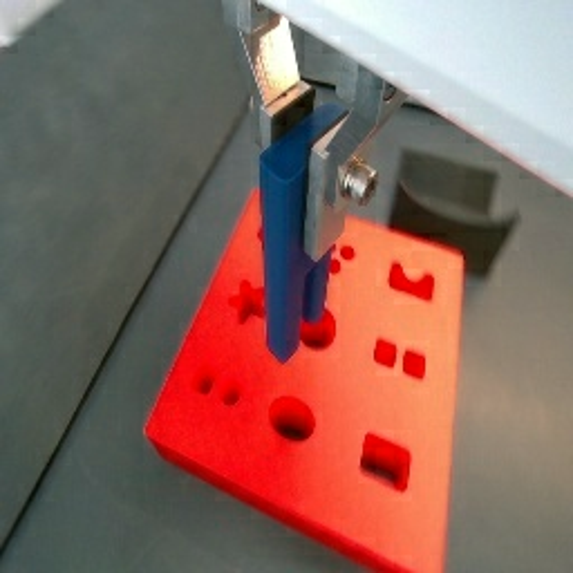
depth from camera for the dark grey holder at column 459, row 193
Round it. Tell me briefly.
Answer: 17 in from the camera.
depth from camera for the red block at column 312, row 381
Round it. Tell me briefly.
Answer: 12 in from the camera.
depth from camera for the spot at pixel column 330, row 128
Round it. Tell me briefly.
Answer: 5 in from the camera.
depth from camera for the spot at pixel column 139, row 524
Round it. Tell me briefly.
Answer: 12 in from the camera.
depth from camera for the spot at pixel column 79, row 177
Round it. Tell me briefly.
Answer: 14 in from the camera.
depth from camera for the spot at pixel column 36, row 189
Round it. Tell me briefly.
Answer: 13 in from the camera.
What's the camera's distance to the spot at pixel column 515, row 538? Round it. Tell me briefly.
Answer: 11 in.
